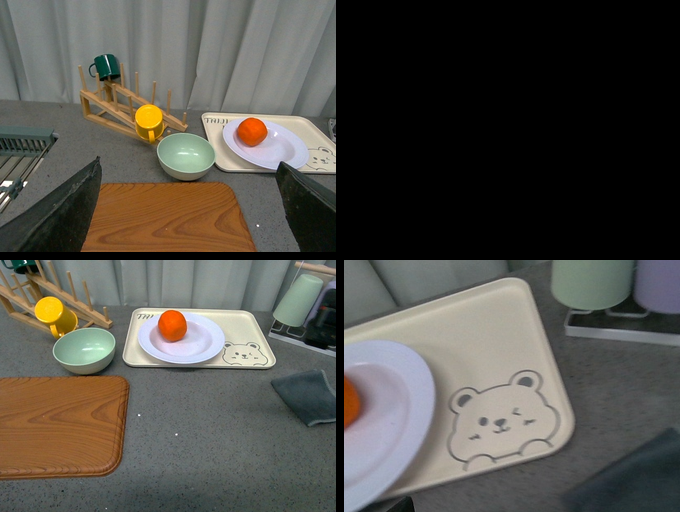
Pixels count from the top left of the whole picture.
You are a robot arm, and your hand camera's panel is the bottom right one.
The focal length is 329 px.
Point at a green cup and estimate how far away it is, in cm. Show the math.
Position in the image: (593, 267)
Edges: (552, 267), (633, 271)
Apparent size = √((633 − 552)² + (271 − 267)²) = 81 px
True size ≈ 7.4 cm
Depth = focal length × true size / apparent size = 329 × 7.4 / 81 = 30.1 cm
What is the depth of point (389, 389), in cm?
38.9
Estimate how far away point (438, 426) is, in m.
0.35
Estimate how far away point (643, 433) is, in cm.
29.9
